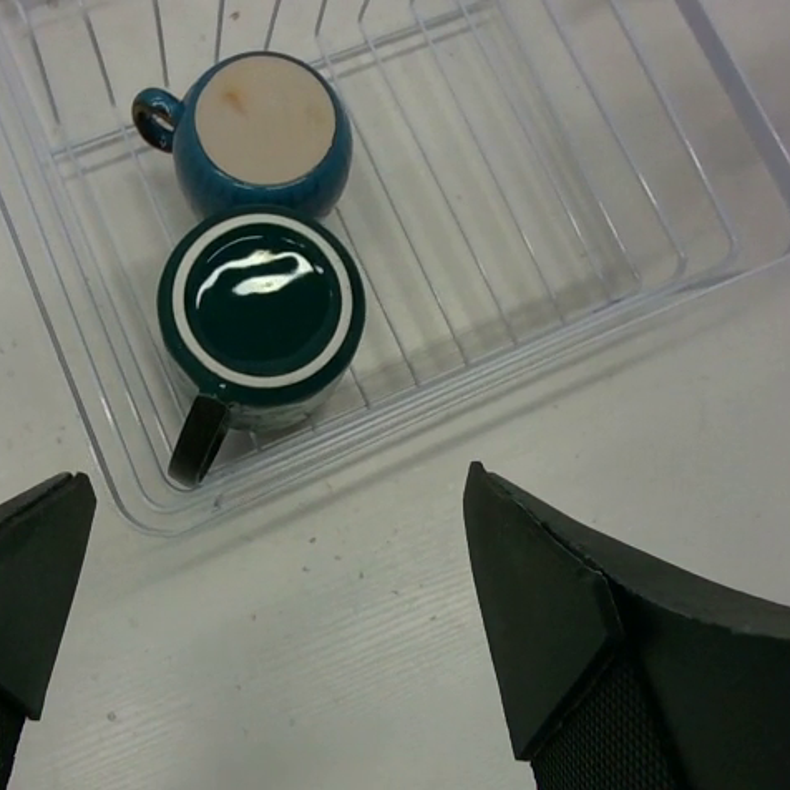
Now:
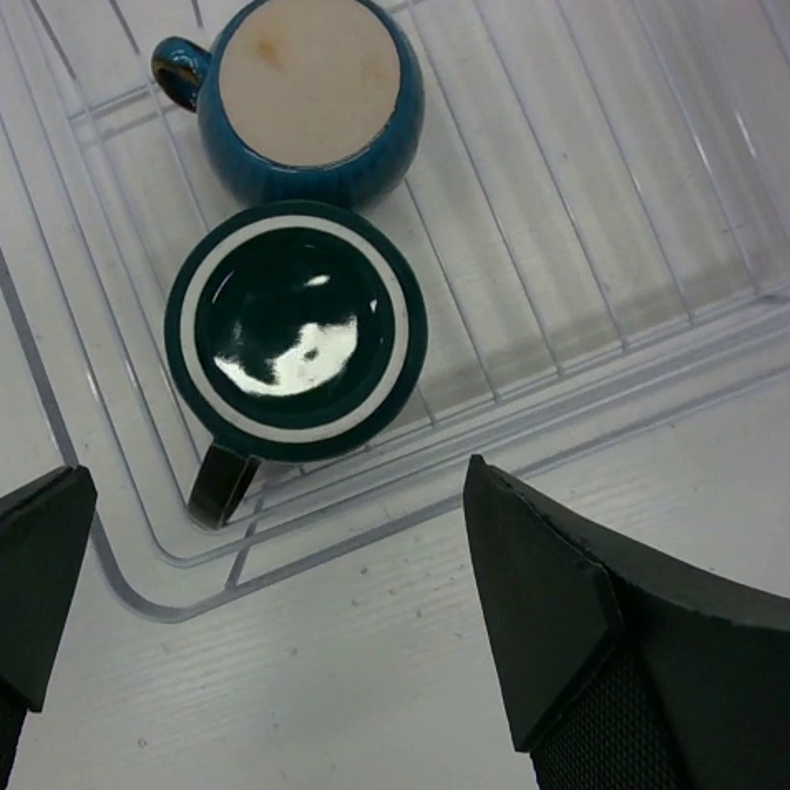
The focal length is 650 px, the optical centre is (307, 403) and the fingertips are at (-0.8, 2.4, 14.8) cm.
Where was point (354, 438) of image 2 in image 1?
[312, 386]
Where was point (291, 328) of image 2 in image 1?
[260, 298]
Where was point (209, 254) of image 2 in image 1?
[196, 242]
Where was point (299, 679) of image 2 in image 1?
[259, 641]
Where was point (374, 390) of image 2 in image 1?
[328, 344]
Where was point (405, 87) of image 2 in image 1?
[339, 129]
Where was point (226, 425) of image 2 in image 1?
[210, 375]
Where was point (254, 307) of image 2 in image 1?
[231, 283]
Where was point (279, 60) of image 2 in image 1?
[242, 105]
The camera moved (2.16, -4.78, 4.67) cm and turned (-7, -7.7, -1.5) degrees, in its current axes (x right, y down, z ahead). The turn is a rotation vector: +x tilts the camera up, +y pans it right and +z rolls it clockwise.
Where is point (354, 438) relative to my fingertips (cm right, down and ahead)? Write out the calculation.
Same point in image 1: (312, 386)
Lens distortion: small
With the camera's turn undone = (312, 386) rotated by (7, 7.7, 1.5) degrees = (402, 306)
Shift in y = 306 - 438 = -132 px
Pixels from centre = 306 - 403 = -97 px
Depth = (focal length * move down - pixels from centre * move ahead) / shift = (650 * (-4.78) - (-97) * 4.67) / (-132) = (-3107 - (-452.99)) / (-132) = -2654.01 / (-132) = 20.1 cm
Right of the camera = (x - centre x) * depth / focal length = (354 - 307) * 20.1 / 650 = 1.5 cm
Down from the camera = (y - centre y) * depth / focal length = (438 - 403) * 20.1 / 650 = 1.1 cm
From the fingertips = (right, down, depth) - fingertips = (1.5, 1.1, 20.1) - (-0.8, 2.4, 14.8) = (2.3, -1.3, 5.3) cm
Between the fingers? no
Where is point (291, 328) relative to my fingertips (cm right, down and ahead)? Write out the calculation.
Same point in image 1: (260, 298)
Lens distortion: small
With the camera's turn undone = (260, 298) rotated by (7, 7.7, 1.5) degrees = (351, 214)
Shift in y = 214 - 328 = -114 px
Pixels from centre = 214 - 403 = -189 px
Depth = (focal length * move down - pixels from centre * move ahead) / shift = (650 * (-4.78) - (-189) * 4.67) / (-114) = (-3107 - (-882.63)) / (-114) = -2224.37 / (-114) = 19.5 cm
Right of the camera = (x - centre x) * depth / focal length = (291 - 307) * 19.5 / 650 = -0.5 cm
Down from the camera = (y - centre y) * depth / focal length = (328 - 403) * 19.5 / 650 = -2.2 cm
From the fingertips = (right, down, depth) - fingertips = (-0.5, -2.2, 19.5) - (-0.8, 2.4, 14.8) = (0.3, -4.6, 4.7) cm
Between the fingers? no
